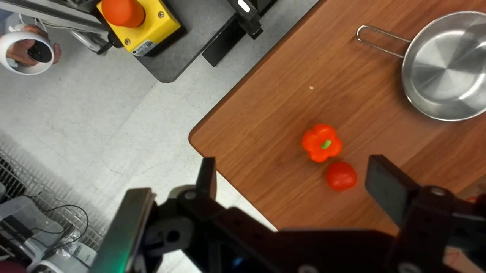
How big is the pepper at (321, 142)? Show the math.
Physical size ≈ 4.3 cm
Edges: (306, 151), (336, 134)
Size in pixels = √((336 - 306)² + (151 - 134)²) = 34 px
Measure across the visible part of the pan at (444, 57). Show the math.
Physical size ≈ 11.6 cm
Edges: (421, 30), (434, 118)
Size in pixels = √((434 - 421)² + (118 - 30)²) = 89 px
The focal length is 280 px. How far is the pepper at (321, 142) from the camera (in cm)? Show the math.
Distance = focal length × physical size / size in pixels = 280 × 4.3 / 34 = 35.4 cm
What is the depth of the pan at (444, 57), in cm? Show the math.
Distance = focal length × physical size / size in pixels = 280 × 11.6 / 89 = 36.5 cm
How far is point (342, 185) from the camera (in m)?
0.384
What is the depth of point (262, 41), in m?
1.084
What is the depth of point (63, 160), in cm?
123.6
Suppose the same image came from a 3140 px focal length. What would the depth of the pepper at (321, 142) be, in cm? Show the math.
Distance = focal length × physical size / size in pixels = 3140 × 4.3 / 34 = 397.1 cm
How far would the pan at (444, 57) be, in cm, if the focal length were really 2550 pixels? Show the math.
Distance = focal length × physical size / size in pixels = 2550 × 11.6 / 89 = 332.4 cm
